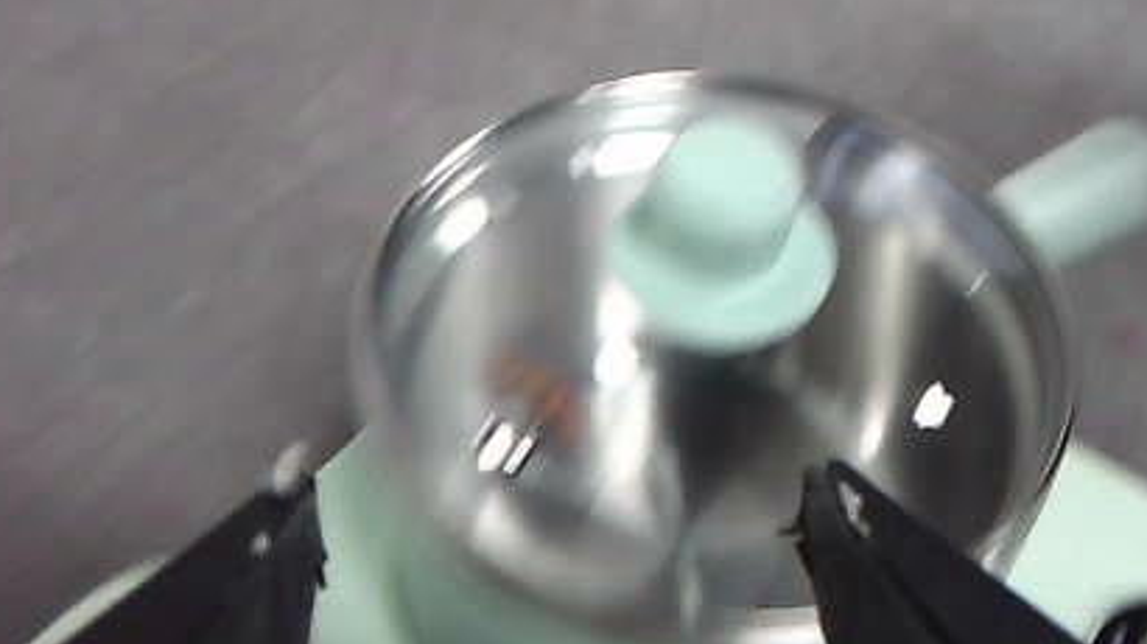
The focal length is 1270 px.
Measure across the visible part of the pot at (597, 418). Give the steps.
True span ≈ 15.2 cm
Opposite edges: (375, 258), (1022, 533)
Span in the image = √((1022 − 375)² + (533 − 258)²) = 703 px
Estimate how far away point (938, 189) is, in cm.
32.0
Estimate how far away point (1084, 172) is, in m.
0.361
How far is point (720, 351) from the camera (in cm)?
26.4
